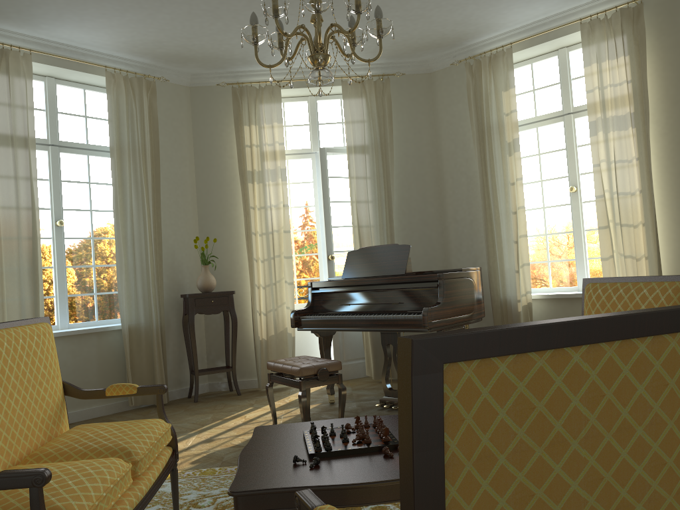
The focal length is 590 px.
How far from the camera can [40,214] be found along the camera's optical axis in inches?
227

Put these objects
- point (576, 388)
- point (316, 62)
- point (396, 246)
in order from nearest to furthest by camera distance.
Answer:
point (576, 388)
point (316, 62)
point (396, 246)

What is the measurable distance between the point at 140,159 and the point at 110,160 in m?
0.31

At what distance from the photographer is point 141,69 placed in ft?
20.6

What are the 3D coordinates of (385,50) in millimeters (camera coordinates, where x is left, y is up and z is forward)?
(-493, 2219, 6380)

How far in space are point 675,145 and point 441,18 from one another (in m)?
2.42

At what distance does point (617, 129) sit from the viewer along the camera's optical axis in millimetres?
5338

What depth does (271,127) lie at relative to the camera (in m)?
6.62

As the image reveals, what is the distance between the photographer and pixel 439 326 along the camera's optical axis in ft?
14.6

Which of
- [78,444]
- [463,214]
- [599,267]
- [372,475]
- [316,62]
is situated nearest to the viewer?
[372,475]

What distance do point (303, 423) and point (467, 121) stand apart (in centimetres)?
468

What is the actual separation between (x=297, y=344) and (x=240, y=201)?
182cm

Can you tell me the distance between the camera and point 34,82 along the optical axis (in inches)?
229

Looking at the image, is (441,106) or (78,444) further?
(441,106)

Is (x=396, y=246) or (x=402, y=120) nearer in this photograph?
(x=396, y=246)

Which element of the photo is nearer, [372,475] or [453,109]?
[372,475]

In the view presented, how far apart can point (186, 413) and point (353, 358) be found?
205cm

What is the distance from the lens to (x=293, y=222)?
7.08 metres

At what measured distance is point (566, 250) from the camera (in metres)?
6.17

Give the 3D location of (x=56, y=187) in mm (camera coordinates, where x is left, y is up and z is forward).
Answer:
(2828, 671, 5866)

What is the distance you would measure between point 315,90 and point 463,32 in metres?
1.84

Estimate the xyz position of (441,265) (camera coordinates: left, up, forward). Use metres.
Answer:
(-1.17, -0.13, 6.80)

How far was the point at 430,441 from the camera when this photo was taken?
2.75 feet
